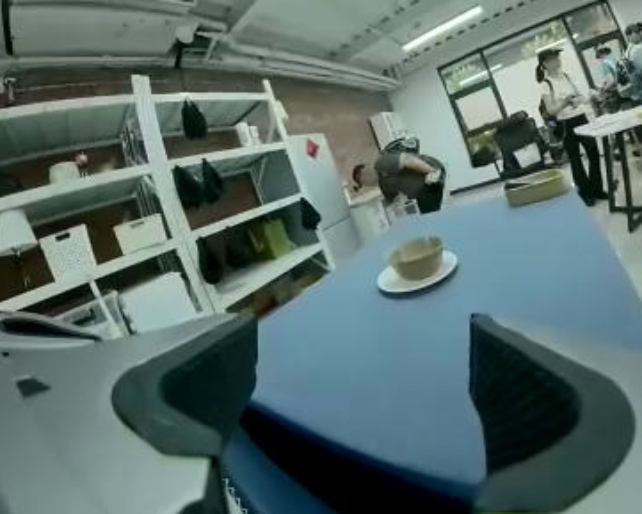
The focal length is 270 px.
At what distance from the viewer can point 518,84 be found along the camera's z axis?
330.9 centimetres

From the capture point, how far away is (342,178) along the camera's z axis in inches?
134.27

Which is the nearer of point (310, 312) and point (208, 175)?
point (310, 312)

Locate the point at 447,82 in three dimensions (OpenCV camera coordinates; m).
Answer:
(2.417, -3.264, 4.035)

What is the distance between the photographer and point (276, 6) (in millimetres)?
1901

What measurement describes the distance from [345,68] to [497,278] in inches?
143.99

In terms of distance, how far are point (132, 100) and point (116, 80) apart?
83.1 cm

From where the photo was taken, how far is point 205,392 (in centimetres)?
8.0

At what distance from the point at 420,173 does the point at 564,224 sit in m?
1.958

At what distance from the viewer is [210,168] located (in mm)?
1506

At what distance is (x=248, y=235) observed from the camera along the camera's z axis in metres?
2.362

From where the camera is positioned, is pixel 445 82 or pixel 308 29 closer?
pixel 308 29

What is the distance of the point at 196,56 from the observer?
1.912 meters

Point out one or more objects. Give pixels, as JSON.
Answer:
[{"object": "bowl", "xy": [417, 253]}]

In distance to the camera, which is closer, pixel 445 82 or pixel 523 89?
pixel 523 89

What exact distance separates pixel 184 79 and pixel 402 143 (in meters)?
2.213

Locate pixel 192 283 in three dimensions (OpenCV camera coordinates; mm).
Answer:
(-696, 164, 1455)

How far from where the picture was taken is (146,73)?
1.774m
